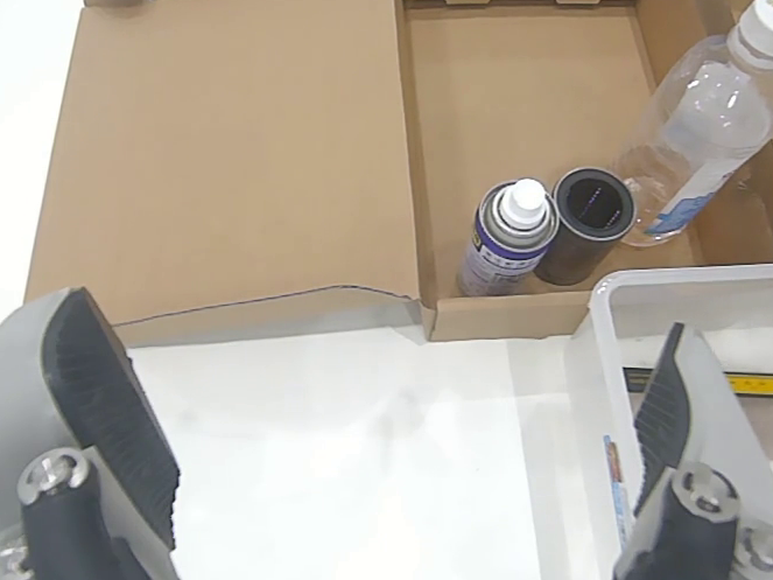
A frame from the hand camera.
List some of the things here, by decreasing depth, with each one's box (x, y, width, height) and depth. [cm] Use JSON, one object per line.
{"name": "black cylindrical container", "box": [535, 168, 100, 117], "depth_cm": 34.0}
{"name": "spray can", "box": [459, 179, 99, 117], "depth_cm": 29.0}

